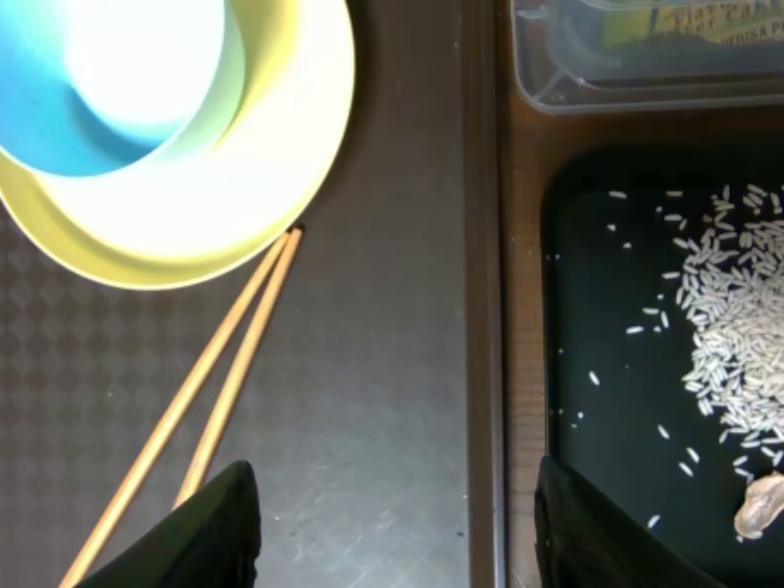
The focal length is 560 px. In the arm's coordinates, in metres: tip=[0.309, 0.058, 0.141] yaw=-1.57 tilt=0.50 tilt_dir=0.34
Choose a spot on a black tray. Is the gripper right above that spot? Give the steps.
Black tray: pixel (614, 257)
Going straight down, the gripper lands at: (447, 399)
Offset right in the image ≈ 0.069 m
Offset up in the image ≈ 0.062 m
Image right, in the arm's axes = (cos(yaw), sin(yaw)) = (cos(-1.57), sin(-1.57)) = (0.001, -1.000)
Image up, in the arm's axes = (-sin(yaw), cos(yaw)) = (1.000, 0.001)
Move = offset right × image right + offset up × image up = 0.069 × (0.001, -1.000) + 0.062 × (1.000, 0.001) = (0.062, -0.069) m
Goal = tip + move = (0.309, 0.058) + (0.062, -0.069) = (0.371, -0.011) m
Length of the move = √(0.062² + (-0.069)²) = 0.093 m
Lined up (within 0.02 m)? 0.093 ≥ 0.02, so no
